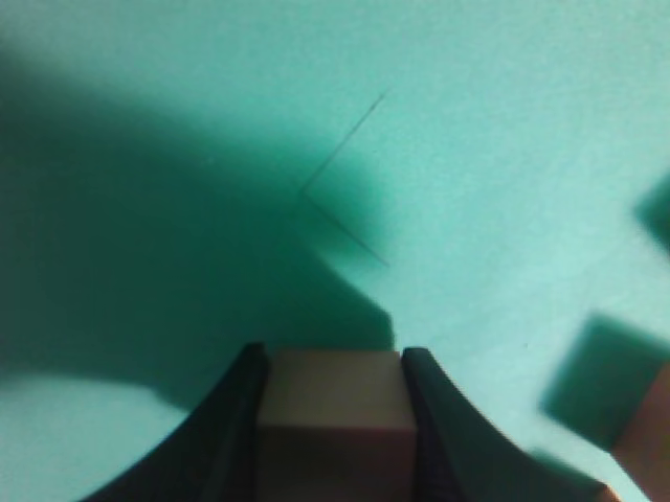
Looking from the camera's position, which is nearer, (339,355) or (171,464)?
(171,464)

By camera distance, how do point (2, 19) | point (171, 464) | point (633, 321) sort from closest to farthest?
point (171, 464) → point (2, 19) → point (633, 321)

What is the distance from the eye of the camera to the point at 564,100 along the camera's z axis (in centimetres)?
11.9

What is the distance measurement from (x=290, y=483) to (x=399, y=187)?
0.219ft

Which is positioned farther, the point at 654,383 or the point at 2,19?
the point at 654,383

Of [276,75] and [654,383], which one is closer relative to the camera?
[276,75]

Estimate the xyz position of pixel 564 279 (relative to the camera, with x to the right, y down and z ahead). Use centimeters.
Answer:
(5.6, 1.2, 12.8)

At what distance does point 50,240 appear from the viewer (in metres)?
0.121

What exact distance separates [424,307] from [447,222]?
0.022m

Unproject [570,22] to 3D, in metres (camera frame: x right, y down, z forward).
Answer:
(0.052, -0.047, 0.116)

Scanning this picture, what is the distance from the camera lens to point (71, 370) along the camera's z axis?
129 mm

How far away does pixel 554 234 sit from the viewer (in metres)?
0.125

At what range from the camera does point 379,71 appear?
0.115m

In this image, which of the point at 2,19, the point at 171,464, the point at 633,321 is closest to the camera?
the point at 171,464

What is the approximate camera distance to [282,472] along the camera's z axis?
3.78 inches

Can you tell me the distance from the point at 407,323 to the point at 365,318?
11mm

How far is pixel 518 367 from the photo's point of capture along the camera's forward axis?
5.23 inches

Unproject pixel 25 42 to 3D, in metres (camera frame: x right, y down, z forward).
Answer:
(-0.067, -0.041, 0.112)

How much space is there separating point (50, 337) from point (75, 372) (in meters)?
0.011

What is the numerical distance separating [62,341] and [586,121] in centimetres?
13.6

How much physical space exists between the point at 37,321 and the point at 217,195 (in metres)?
0.054

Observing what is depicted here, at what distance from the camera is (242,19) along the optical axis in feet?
0.368

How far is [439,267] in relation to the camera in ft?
0.413
